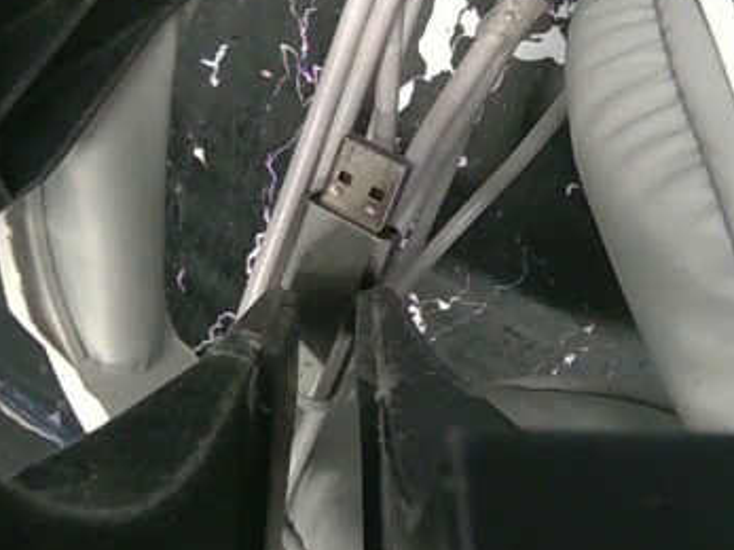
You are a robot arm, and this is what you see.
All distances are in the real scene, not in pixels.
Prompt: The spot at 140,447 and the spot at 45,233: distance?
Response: 12.9cm

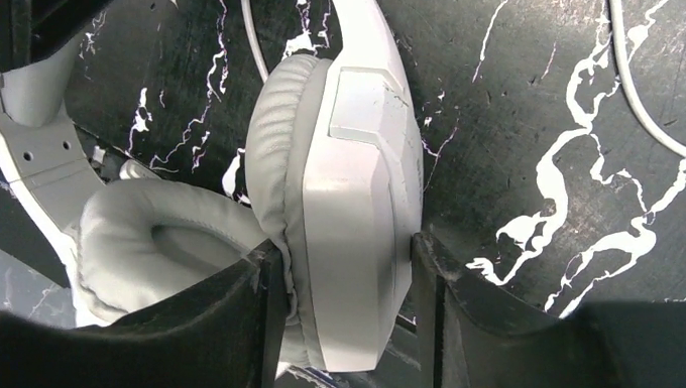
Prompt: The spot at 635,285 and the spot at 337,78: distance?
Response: 17.3cm

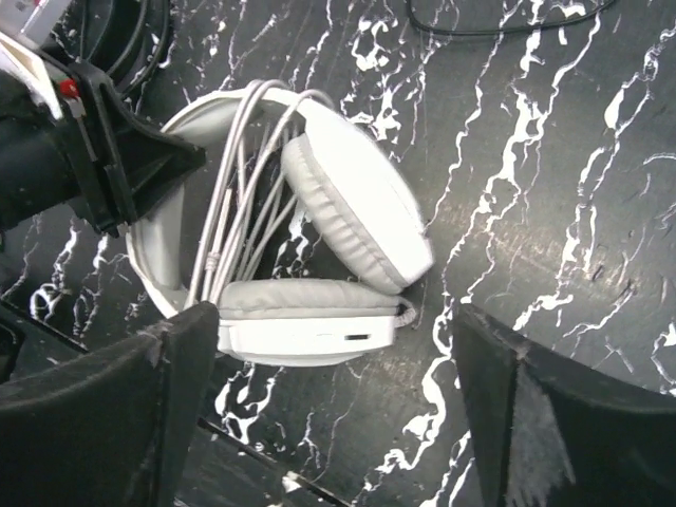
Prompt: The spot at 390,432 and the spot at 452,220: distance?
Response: 16.3cm

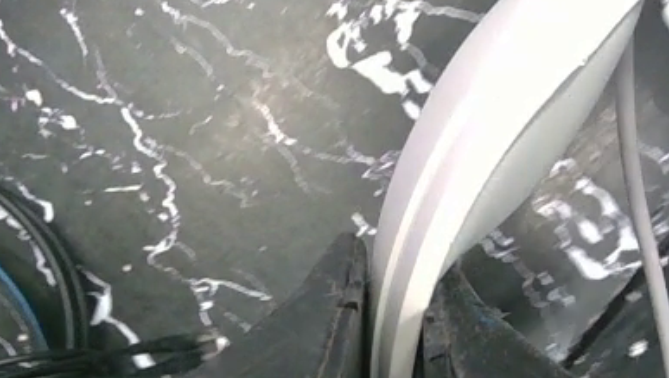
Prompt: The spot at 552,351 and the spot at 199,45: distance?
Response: 25.5cm

